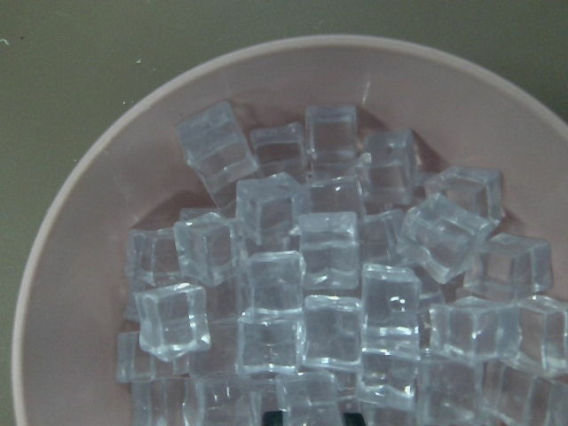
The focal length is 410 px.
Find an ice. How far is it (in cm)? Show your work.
Position in the image: (174, 330)
Endpoints: (169, 286), (176, 357)
Apparent size = √((176 − 169)² + (357 − 286)²) = 71 px
Physical size ≈ 2.7 cm
Depth = focal length × physical size ÷ apparent size = 410 × 2.7 ÷ 71 = 15.6 cm
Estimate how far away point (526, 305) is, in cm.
15.0
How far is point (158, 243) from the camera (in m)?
0.167
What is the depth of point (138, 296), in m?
0.158
